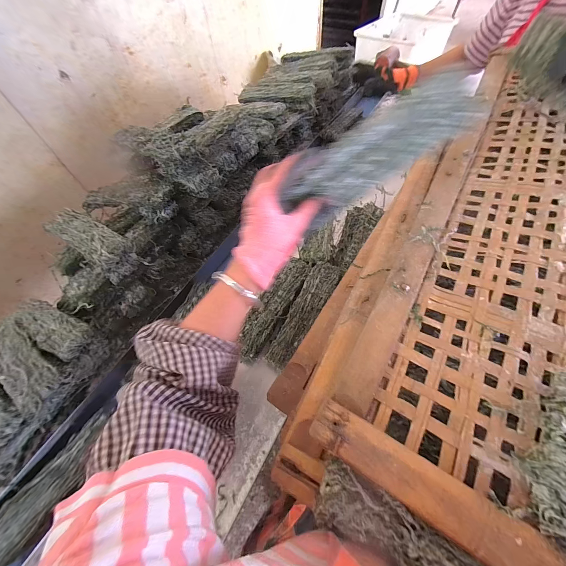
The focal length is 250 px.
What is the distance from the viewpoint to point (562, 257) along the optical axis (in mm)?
256

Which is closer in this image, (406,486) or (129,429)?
(406,486)

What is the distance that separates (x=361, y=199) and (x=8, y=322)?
79.1 cm

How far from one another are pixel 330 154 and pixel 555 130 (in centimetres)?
34.2

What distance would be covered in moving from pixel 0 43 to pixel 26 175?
1.137ft

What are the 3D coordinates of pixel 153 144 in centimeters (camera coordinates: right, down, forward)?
(-23.0, -24.6, 44.2)

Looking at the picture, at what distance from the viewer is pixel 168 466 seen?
18.9 cm

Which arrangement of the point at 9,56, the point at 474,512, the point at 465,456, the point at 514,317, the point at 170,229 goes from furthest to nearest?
1. the point at 9,56
2. the point at 170,229
3. the point at 514,317
4. the point at 465,456
5. the point at 474,512

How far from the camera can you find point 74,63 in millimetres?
834

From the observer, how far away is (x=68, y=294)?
16.58 inches

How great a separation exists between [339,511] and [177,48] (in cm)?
156.1

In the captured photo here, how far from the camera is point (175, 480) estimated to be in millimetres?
186

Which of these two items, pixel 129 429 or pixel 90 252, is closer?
pixel 129 429

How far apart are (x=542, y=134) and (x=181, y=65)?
4.479 feet

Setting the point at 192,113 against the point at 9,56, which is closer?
the point at 192,113

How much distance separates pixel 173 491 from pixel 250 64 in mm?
1913

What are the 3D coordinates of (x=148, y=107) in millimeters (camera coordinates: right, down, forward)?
(-601, -784, 1109)

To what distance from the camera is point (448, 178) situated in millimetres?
343

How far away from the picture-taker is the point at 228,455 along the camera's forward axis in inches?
9.52

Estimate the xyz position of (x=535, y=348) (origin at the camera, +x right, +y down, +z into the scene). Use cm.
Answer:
(22.5, 5.8, 22.2)

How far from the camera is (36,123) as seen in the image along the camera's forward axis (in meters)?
0.815

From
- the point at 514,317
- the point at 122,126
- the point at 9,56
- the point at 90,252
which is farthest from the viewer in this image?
the point at 122,126

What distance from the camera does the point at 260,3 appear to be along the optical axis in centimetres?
132.1
